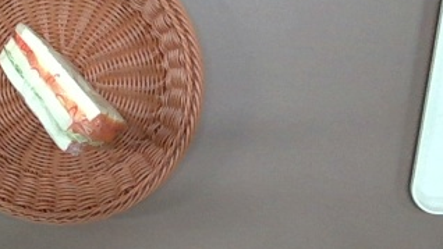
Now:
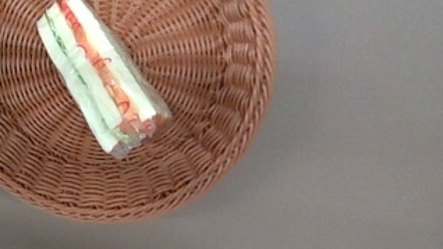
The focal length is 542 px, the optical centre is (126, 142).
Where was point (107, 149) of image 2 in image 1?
[68, 153]
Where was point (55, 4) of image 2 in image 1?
[11, 39]
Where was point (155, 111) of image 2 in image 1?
[100, 111]
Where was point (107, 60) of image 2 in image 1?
[57, 76]
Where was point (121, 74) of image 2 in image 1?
[69, 85]
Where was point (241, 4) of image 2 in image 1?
[165, 17]
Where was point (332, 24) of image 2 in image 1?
[251, 24]
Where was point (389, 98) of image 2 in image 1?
[313, 81]
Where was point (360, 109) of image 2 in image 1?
[290, 94]
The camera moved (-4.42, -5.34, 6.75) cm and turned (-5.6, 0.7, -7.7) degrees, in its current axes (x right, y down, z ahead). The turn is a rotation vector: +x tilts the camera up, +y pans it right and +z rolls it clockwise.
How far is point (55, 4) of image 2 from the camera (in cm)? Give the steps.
Same point in image 1: (11, 39)
Lens distortion: small
With the camera's turn undone = (11, 39) rotated by (5.6, -0.7, 7.7) degrees = (20, -33)
Disparity in y = -33 − 4 = -37 px
Pixels from centre = -33 − 142 = -175 px
Depth = (focal length × move down − pixels from centre × move ahead) ÷ disparity = (542 × (-5.34) − (-175) × 6.75) ÷ (-37) = (-2894.28 − (-1181.25)) ÷ (-37) = -1713.03 ÷ (-37) = 46.3 cm
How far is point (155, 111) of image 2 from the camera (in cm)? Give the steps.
Same point in image 1: (100, 111)
Lens distortion: small
With the camera's turn undone = (100, 111) rotated by (5.6, -0.7, 7.7) degrees = (101, 54)
Disparity in y = 54 − 111 = -57 px
Pixels from centre = 54 − 142 = -88 px
Depth = (focal length × move down − pixels from centre × move ahead) ÷ disparity = (542 × (-5.34) − (-88) × 6.75) ÷ (-57) = (-2894.28 − (-594)) ÷ (-57) = -2300.28 ÷ (-57) = 40.4 cm
